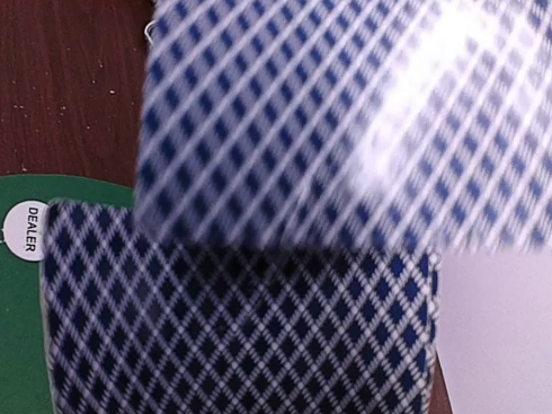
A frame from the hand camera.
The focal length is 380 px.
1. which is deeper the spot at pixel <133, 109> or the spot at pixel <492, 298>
spot at pixel <492, 298>
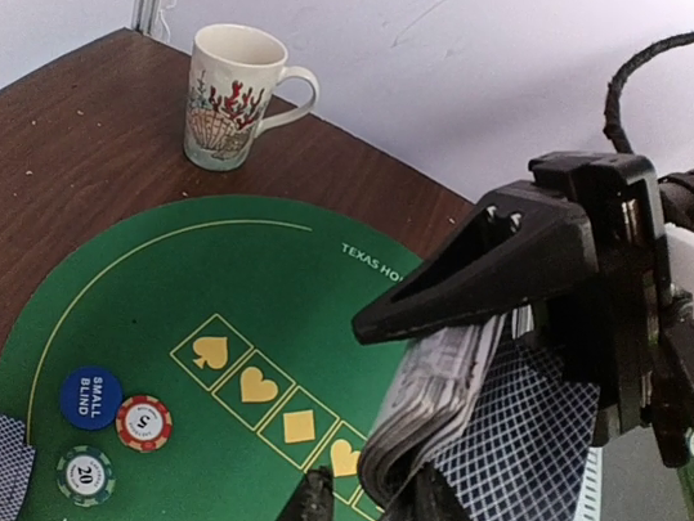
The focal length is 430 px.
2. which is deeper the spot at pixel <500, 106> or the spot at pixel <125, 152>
spot at pixel <500, 106>
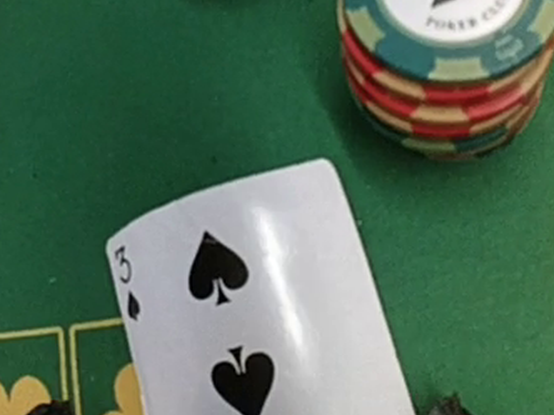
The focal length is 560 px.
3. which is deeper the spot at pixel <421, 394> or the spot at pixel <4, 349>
spot at pixel <4, 349>
